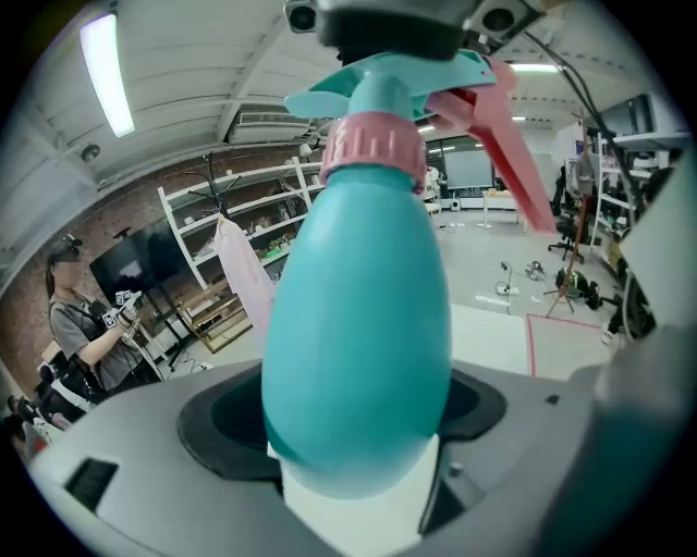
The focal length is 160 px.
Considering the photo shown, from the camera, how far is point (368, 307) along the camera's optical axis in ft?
0.183

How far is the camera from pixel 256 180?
7.664 feet

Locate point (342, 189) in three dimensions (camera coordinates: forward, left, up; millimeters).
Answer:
(66, 2, 39)

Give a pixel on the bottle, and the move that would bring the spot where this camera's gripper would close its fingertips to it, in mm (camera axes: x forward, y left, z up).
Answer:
(359, 325), offset (-55, 4, 38)

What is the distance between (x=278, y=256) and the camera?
8.478ft

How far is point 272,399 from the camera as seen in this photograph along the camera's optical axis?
0.062 m

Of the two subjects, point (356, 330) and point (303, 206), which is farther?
point (303, 206)

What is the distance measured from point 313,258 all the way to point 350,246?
0.050ft

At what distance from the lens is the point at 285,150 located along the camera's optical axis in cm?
280.2

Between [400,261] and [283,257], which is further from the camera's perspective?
[283,257]

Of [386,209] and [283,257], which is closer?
[386,209]

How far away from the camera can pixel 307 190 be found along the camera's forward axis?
107.45 inches

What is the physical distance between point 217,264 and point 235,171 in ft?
5.381

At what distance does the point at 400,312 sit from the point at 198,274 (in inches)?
97.83

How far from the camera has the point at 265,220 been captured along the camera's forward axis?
247.5 centimetres

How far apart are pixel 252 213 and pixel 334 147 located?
3.053 meters

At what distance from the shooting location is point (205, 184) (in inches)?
60.04

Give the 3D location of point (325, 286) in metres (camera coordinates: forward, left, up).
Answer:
(0.059, 0.008, -0.003)
